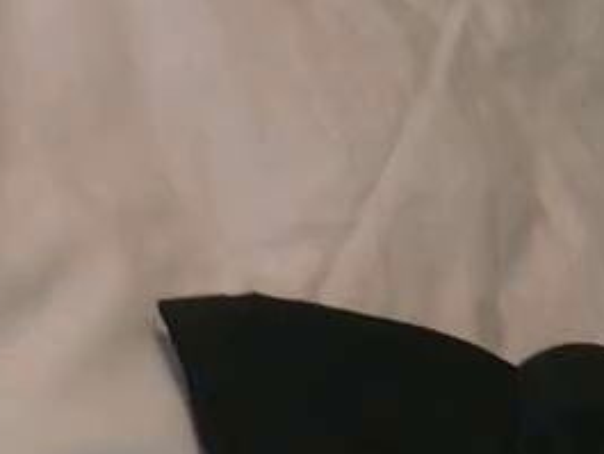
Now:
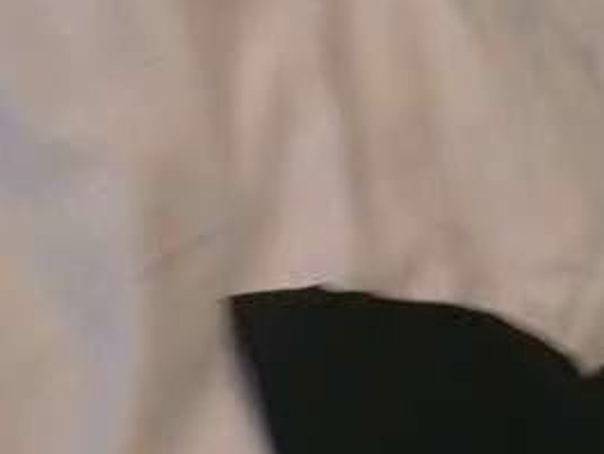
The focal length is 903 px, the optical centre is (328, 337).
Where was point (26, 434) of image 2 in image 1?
out of view
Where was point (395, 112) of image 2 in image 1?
[64, 71]
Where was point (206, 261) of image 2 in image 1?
out of view
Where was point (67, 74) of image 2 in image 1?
out of view
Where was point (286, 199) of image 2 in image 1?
out of view
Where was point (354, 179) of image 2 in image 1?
out of view
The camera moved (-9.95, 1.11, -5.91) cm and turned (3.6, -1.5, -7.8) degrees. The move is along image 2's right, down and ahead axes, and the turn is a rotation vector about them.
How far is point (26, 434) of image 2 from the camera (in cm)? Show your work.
Match in image 1: out of view, so can't triangulate
Depth by eye ≈ 20.0 cm
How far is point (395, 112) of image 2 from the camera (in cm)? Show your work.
Match in image 1: (64, 71)
Lens distortion: small
Without the rotation = (64, 71) rotated by (-3.6, 1.5, 7.8) degrees = (127, 102)
Shift in x = 127 - 395 = -268 px
Pixels from centre = 127 - 328 = -201 px
Depth = (focal length × move right - pixels from centre × move ahead) / shift = (903 × (-9.95) - (-201) × (-5.91)) / (-268) = (-8984.85 - 1187.91) / (-268) = -10172.76 / (-268) = 38.0 cm
